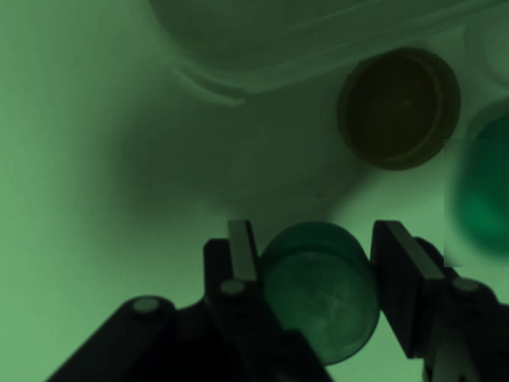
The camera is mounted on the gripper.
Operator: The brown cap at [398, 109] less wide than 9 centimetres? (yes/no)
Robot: Yes
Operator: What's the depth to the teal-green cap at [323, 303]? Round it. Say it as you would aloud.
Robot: Sixteen centimetres
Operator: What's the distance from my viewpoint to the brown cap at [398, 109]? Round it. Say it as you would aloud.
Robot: Nineteen centimetres
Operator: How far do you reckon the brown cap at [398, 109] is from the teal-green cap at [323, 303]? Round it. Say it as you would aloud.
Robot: Eight centimetres
